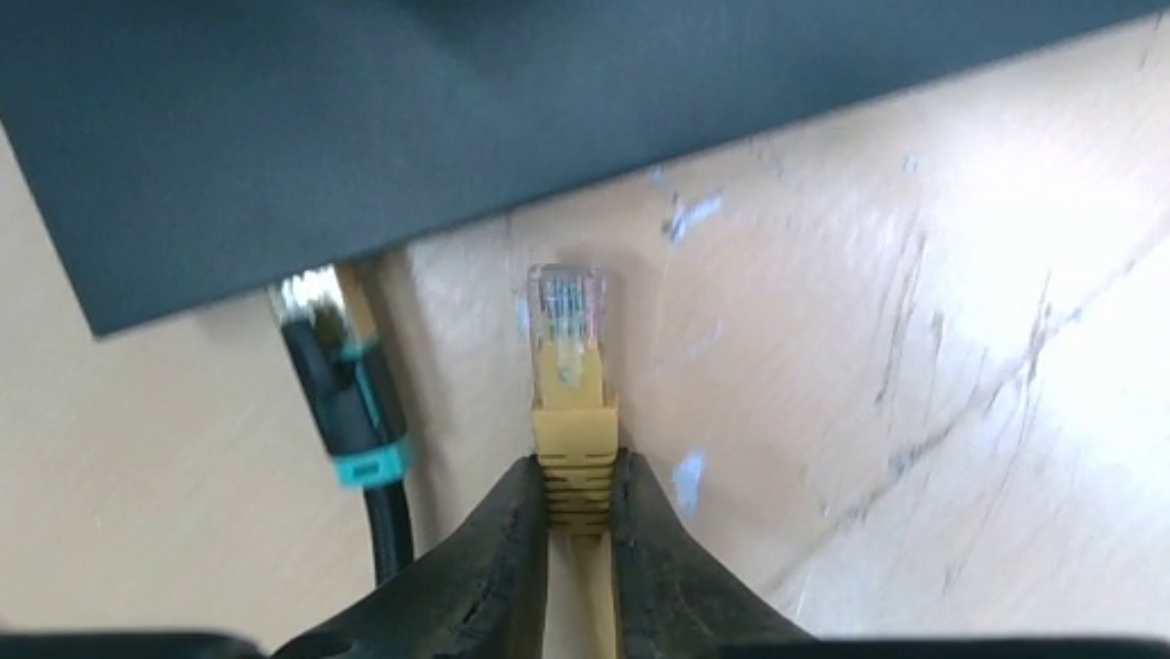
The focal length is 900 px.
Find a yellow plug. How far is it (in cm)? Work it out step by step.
Location: (575, 410)
Opposite edges: (570, 266), (577, 531)
Apparent span = √((577 - 570)² + (531 - 266)²) = 265 px
Actual span ≈ 4.3 cm
Distance = focal length · actual span / apparent span = 900 · 4.3 / 265 = 14.6 cm
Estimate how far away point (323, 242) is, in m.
0.12
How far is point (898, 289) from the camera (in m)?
0.14
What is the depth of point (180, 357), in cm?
15.3
